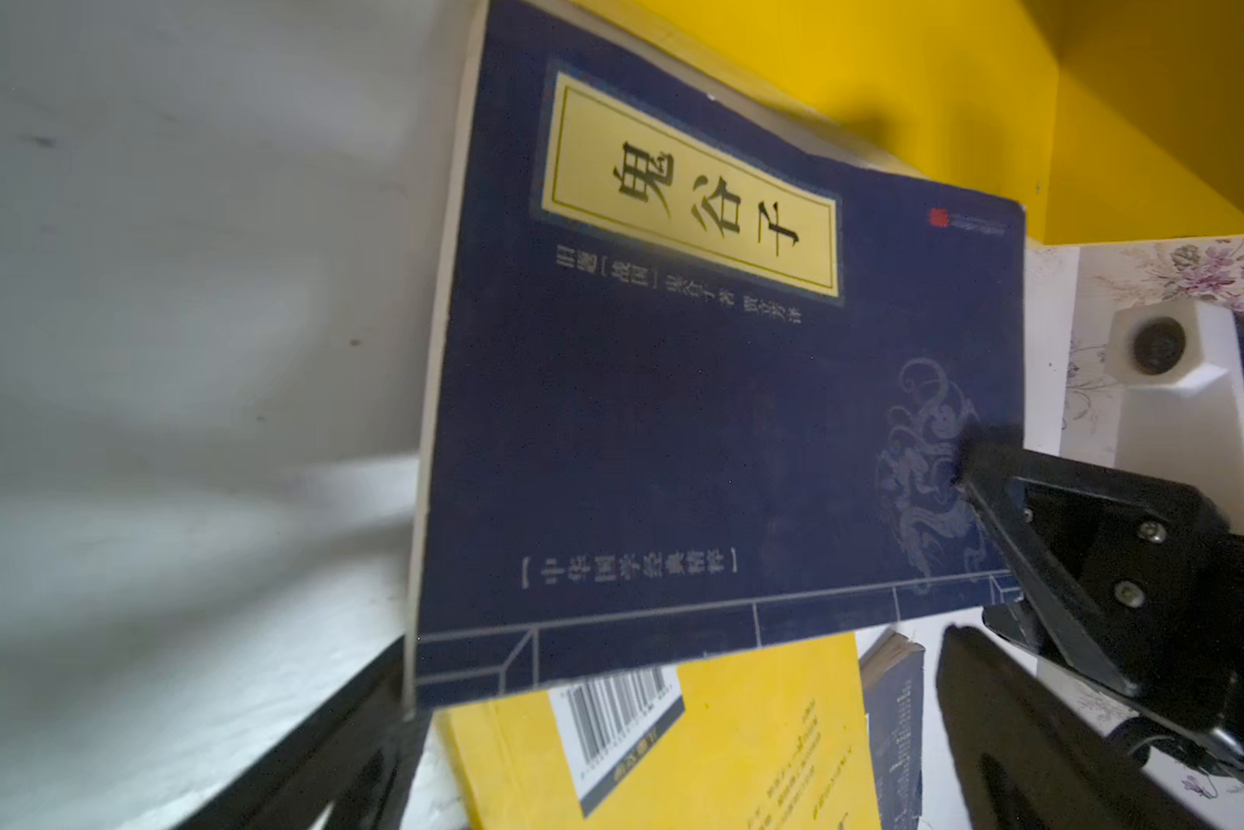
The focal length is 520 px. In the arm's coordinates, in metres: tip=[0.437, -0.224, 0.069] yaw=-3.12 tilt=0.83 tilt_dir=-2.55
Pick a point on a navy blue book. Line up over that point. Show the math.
Navy blue book: pixel (730, 320)
Where the gripper would land: (626, 621)
Gap right in the image ≈ 0.039 m
Gap up in the image ≈ 0.058 m
Image right, in the arm's axes = (cos(yaw), sin(yaw)) = (cos(-3.12), sin(-3.12)) = (-1.000, -0.022)
Image up, in the arm's axes = (-sin(yaw), cos(yaw)) = (0.022, -1.000)
Move = gap right × image right + gap up × image up = 0.039 × (-1.000, -0.022) + 0.058 × (0.022, -1.000) = (-0.038, -0.059) m
Target = tip + move = (0.437, -0.224) + (-0.038, -0.059) = (0.399, -0.283) m
Distance to move = √((-0.038)² + (-0.059)²) = 0.070 m
Lined up before the move (within 0.02 m)? 0.070 ≥ 0.02, so no
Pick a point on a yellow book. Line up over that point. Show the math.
Yellow book: pixel (720, 744)
Where the gripper would land: (626, 621)
Gap right in the image ≈ 0.047 m
Gap up in the image ≈ -0.060 m
Image right, in the arm's axes = (cos(yaw), sin(yaw)) = (cos(-3.12), sin(-3.12)) = (-1.000, -0.022)
Image up, in the arm's axes = (-sin(yaw), cos(yaw)) = (0.022, -1.000)
Move = gap right × image right + gap up × image up = 0.047 × (-1.000, -0.022) + (-0.060) × (0.022, -1.000) = (-0.048, 0.059) m
Target = tip + move = (0.437, -0.224) + (-0.048, 0.059) = (0.389, -0.165) m
Distance to move = √((-0.048)² + 0.059²) = 0.076 m
Lined up before the move (within 0.02 m)? 0.076 ≥ 0.02, so no
